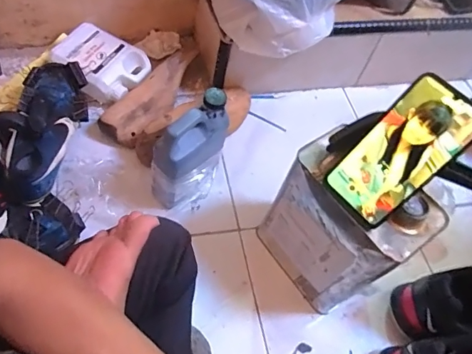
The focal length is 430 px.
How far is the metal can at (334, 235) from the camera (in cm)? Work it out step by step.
Edges: (303, 297), (428, 194)
Actual size ≈ 22.4 cm
Size in the image = √((428 - 303)² + (297 - 194)²) = 162 px
Distance from the camera = focal length · actual size / size in the image = 430 · 22.4 / 162 = 59.5 cm
